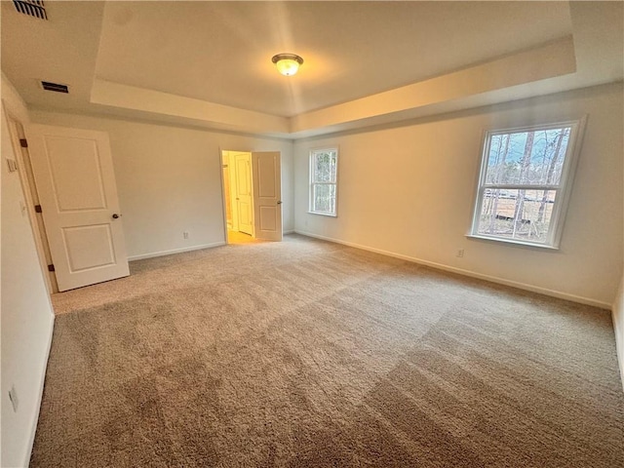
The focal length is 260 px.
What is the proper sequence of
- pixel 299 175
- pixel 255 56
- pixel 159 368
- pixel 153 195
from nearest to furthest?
pixel 159 368 → pixel 255 56 → pixel 153 195 → pixel 299 175

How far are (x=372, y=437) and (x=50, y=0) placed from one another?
3.00 m

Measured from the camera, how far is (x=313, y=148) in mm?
5738

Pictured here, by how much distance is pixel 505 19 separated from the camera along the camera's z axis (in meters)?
2.03

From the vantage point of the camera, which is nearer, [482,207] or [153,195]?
[482,207]

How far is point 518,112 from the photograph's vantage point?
3104mm

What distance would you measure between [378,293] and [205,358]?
2.03 meters

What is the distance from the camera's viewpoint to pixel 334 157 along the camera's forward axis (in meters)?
5.42

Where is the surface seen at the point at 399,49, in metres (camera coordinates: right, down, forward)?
(0.85, -1.80, 2.49)

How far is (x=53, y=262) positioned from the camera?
3.07 meters

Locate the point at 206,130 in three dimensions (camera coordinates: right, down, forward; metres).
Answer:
(-1.97, -1.93, 4.76)

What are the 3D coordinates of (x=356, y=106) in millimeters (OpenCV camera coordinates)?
(704, -2019, 4062)

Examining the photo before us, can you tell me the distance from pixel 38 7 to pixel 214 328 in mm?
2471

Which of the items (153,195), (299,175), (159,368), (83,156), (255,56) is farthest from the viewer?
(299,175)

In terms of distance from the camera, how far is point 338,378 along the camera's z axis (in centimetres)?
181

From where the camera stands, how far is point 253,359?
78.9 inches

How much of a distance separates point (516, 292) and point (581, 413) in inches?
76.5

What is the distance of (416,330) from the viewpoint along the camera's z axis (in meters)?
2.41

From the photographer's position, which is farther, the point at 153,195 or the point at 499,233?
the point at 153,195

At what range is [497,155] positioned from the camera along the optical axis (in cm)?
338

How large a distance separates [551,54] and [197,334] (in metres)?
4.17

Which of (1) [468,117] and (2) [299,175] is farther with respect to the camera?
(2) [299,175]

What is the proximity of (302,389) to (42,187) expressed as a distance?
361 centimetres
